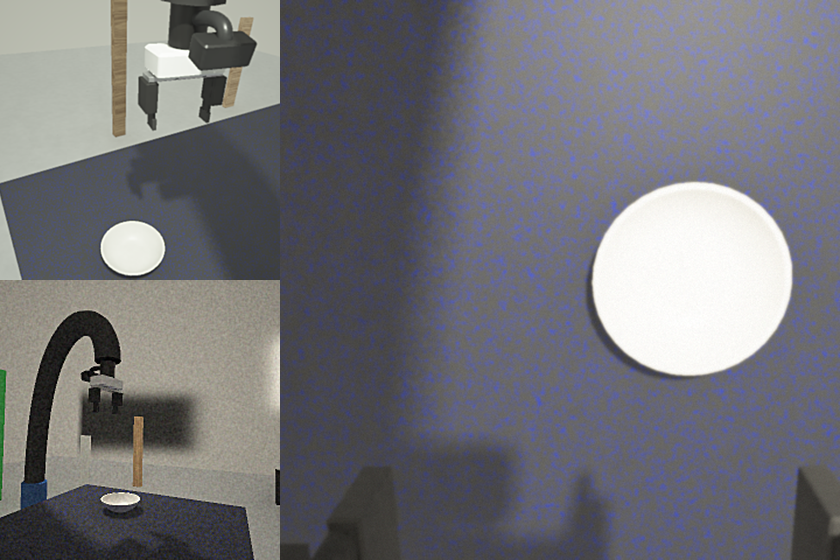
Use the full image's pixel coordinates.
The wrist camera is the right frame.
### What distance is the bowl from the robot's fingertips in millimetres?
272

